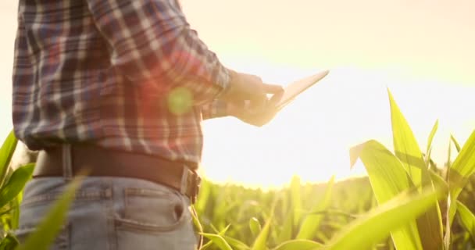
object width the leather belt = 0.04 m.
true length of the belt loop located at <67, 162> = 0.06 m.
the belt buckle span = 0.06 m.
